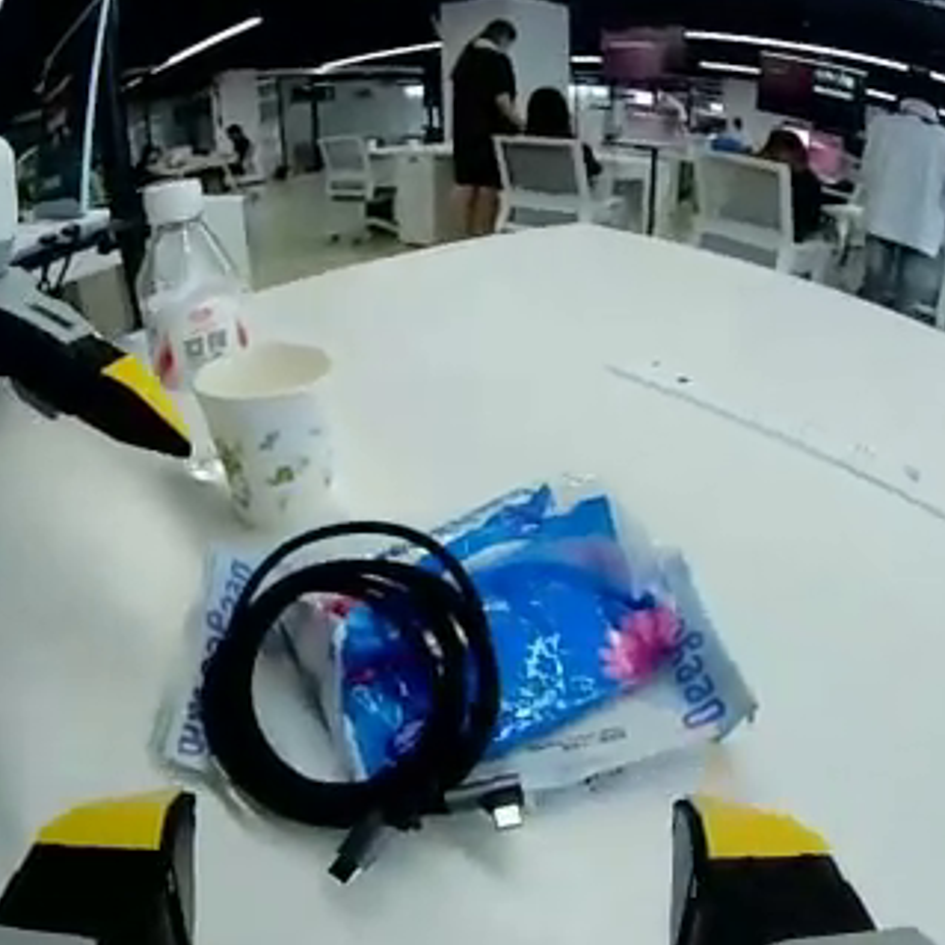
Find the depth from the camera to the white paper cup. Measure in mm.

About 271 mm from the camera.

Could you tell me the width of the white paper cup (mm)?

Probably around 59 mm.

